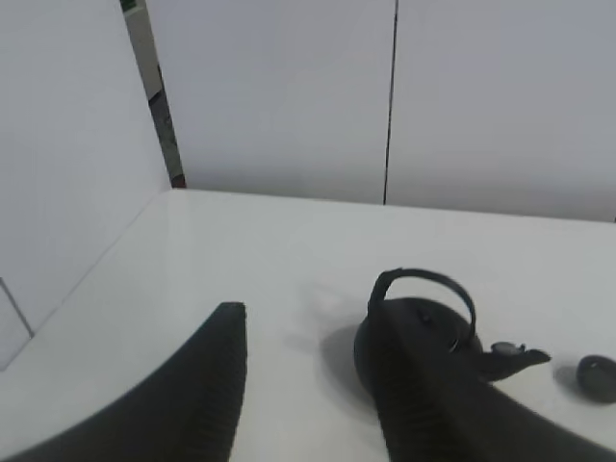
Input: How far away does the teacup at 599,376 sit from the point where this was shot?
[1] 50.2 centimetres
[2] 14.5 centimetres
[3] 27.0 centimetres
[4] 7.8 centimetres
Output: [1] 50.2 centimetres
Input: What's the additional depth of the side wall panel at 67,173 compared with the point at 442,442?
[1] 59.2 centimetres
[2] 120.7 centimetres
Output: [1] 59.2 centimetres
Input: From the camera, how far is the point at 374,430?
[1] 31.2 centimetres
[2] 12.9 centimetres
[3] 48.5 centimetres
[4] 20.1 centimetres
Output: [3] 48.5 centimetres
Input: Estimate the true distance between the teacup at 599,376 and the point at 29,184.
[1] 137.8 centimetres
[2] 68.8 centimetres
Output: [2] 68.8 centimetres
Input: Could you check if the point at 396,166 is closer to the camera than 200 centimetres?
[1] No
[2] Yes
Output: [2] Yes
Input: the point at 29,184 vs the point at 487,388, which is further away
[1] the point at 29,184
[2] the point at 487,388
Output: [1] the point at 29,184
Input: Quick one: depth of the point at 449,191?
[1] 45.3 centimetres
[2] 12.3 centimetres
[3] 23.6 centimetres
[4] 87.1 centimetres
Output: [4] 87.1 centimetres
Input: In this picture, how far from the camera is the point at 554,323?
[1] 58.9 centimetres
[2] 115.9 centimetres
Output: [1] 58.9 centimetres
